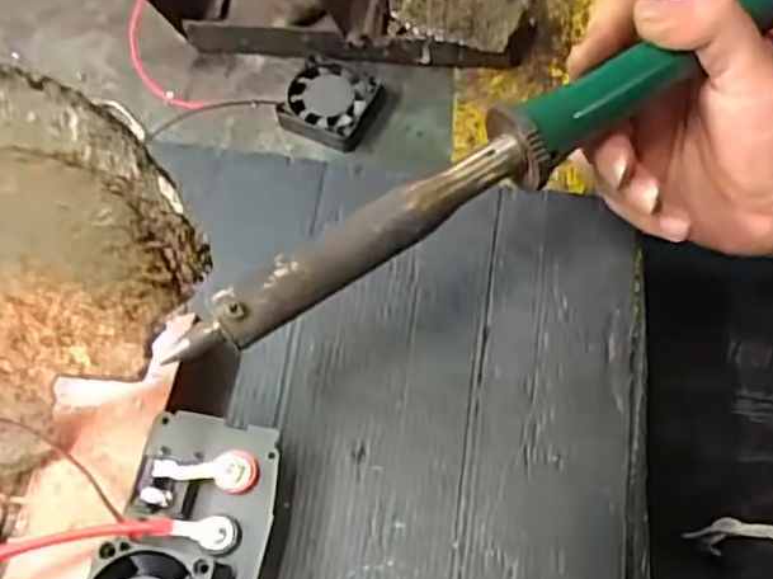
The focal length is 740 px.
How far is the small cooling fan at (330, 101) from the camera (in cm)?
35.9
